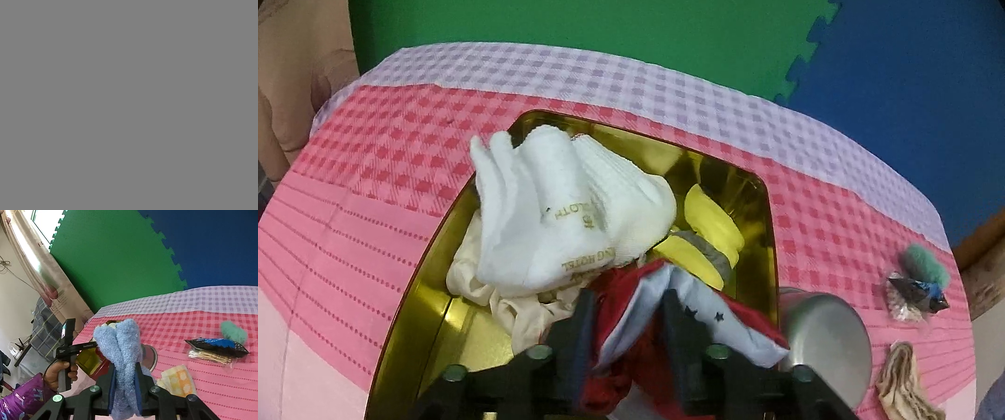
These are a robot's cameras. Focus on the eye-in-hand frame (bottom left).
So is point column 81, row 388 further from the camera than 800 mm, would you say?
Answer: No.
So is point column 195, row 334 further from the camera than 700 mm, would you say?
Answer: No.
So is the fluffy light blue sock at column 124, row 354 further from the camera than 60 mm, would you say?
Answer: Yes.
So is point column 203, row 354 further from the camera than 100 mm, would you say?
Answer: Yes.
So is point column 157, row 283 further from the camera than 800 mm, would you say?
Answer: No.
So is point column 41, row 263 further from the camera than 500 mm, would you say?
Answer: Yes.
